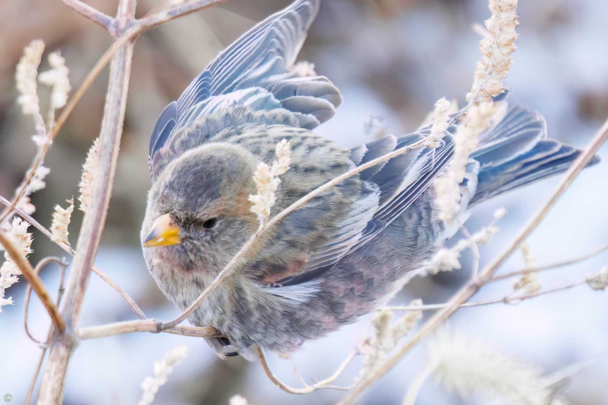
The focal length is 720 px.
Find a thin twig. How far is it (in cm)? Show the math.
Position in the image: (489, 302)
Opposite edges: (384, 307), (586, 282)
Size in the image = √((586 - 384)² + (307 - 282)²) = 204 px
Real size ≈ 6.5 cm
Distance = focal length × real size / size in the image = 720 × 6.5 / 204 = 22.9 cm
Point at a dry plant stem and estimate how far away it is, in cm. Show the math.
Position in the image: (275, 220)
Opposite edges: (162, 326), (425, 138)
Size in the image = √((425 - 162)² + (326 - 138)²) = 323 px
Real size ≈ 9.2 cm
Distance = focal length × real size / size in the image = 720 × 9.2 / 323 = 20.5 cm
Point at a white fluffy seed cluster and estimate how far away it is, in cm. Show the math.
Position in the image: (461, 158)
Opposite edges: (440, 218), (483, 102)
Size in the image = √((483 - 440)² + (218 - 102)²) = 124 px
Real size ≈ 3.4 cm
Distance = focal length × real size / size in the image = 720 × 3.4 / 124 = 19.7 cm
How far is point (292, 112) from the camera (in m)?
0.30
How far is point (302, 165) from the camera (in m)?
0.28
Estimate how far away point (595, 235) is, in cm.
31.6
